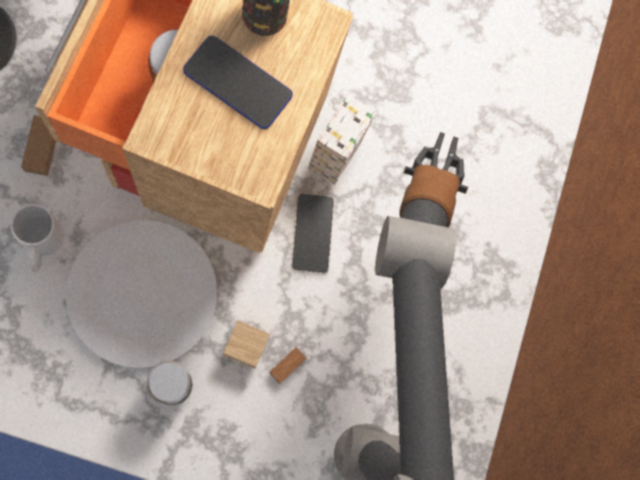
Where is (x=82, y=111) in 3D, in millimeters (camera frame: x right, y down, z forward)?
(-367, -199, 1359)

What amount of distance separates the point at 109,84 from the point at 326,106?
0.401 metres

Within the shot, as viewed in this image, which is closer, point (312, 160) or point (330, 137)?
point (330, 137)

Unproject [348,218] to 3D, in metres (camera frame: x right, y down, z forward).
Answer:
(0.050, -0.038, 1.548)

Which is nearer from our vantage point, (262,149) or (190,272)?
(262,149)

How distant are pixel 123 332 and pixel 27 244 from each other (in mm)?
213

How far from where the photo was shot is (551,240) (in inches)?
61.47

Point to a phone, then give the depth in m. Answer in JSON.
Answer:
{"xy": [312, 234], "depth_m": 1.526}

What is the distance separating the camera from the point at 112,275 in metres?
1.478

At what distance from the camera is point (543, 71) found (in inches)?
64.89

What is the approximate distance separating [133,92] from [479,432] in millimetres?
802

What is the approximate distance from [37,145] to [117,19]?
279 mm

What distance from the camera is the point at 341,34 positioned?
126.7 cm

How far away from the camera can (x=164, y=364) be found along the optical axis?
1.342 meters

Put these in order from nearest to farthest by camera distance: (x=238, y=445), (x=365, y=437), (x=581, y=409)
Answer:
1. (x=581, y=409)
2. (x=365, y=437)
3. (x=238, y=445)

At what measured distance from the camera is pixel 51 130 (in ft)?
4.251

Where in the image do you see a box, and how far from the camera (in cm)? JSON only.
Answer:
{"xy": [341, 139], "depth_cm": 140.7}

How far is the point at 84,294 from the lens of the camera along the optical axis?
57.44 inches

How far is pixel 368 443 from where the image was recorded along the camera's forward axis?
1.338 m
